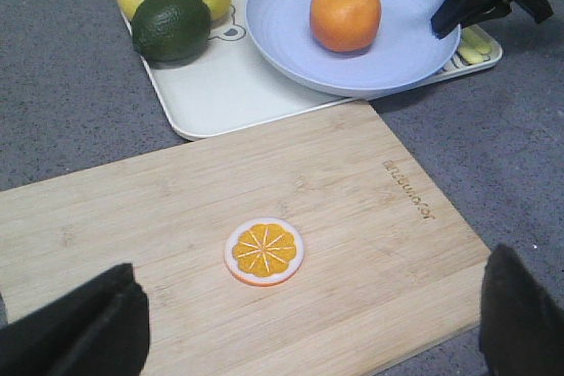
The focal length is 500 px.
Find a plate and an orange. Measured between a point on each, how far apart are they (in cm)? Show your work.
Plate: at (405, 54), depth ~ 55.4 cm
Orange: at (345, 7), depth ~ 51.3 cm
Difference in the image plane ~ 7.6 cm
Depth difference = 55.4 - 51.3 = 4.1 cm
Distance = sqrt(difference in the image plane**2 + depth difference**2) = sqrt(7.6**2 + 4.1**2) = 8.6 cm
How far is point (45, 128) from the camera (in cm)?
45.2
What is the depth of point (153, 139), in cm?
45.3
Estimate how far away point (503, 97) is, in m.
0.525
